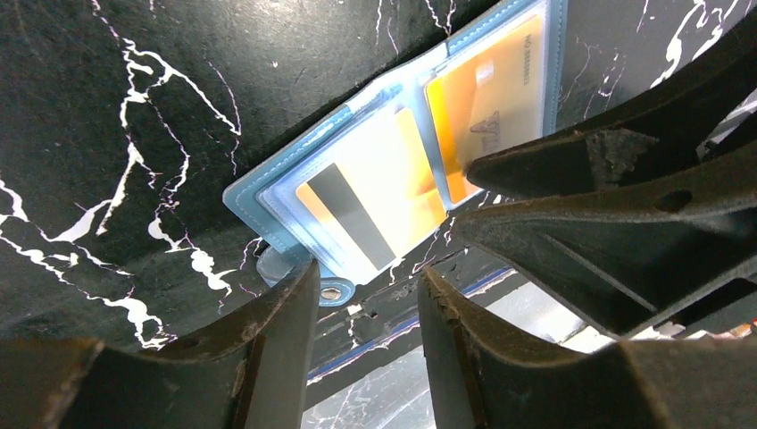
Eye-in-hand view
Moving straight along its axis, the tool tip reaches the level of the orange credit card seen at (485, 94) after 2.6 inches.
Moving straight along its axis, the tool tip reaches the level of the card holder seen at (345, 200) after 1.1 inches.
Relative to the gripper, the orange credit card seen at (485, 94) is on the right.
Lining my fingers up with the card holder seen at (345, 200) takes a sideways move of 0.3 inches to the left.
